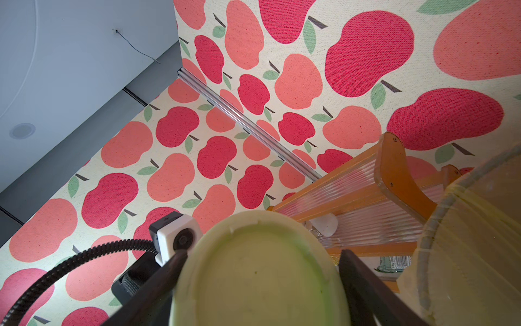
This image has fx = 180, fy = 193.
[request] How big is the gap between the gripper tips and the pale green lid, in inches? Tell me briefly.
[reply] 0.3 in, roughly.
